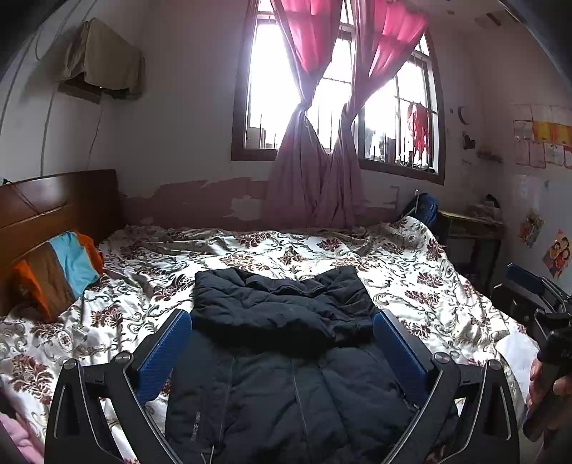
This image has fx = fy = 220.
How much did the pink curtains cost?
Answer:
I can't tell what the curtains cost from a photo.
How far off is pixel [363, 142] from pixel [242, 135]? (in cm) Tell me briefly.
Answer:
Around 86.0 cm.
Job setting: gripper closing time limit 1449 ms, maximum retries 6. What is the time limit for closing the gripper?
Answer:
The gripper closing time limit is 1449 ms.
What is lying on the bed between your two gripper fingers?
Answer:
It is a dark padded jacket, spread out on the bed.
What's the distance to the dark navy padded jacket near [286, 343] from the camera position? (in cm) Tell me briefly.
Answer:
Somewhere near 43.0 cm.
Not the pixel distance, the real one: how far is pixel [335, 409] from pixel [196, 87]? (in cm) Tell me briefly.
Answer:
Roughly 174.3 cm.
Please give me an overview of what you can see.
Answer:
You are in a bedroom with a large bed covered in a flowered spread, and a dark padded jacket is laid out on it. Behind the bed is a tall, bright window with knotted pink curtains, and a small desk stands to the right. Your gripper's jaws reach in from the bottom, and a hand is holding another black device at the right edge.
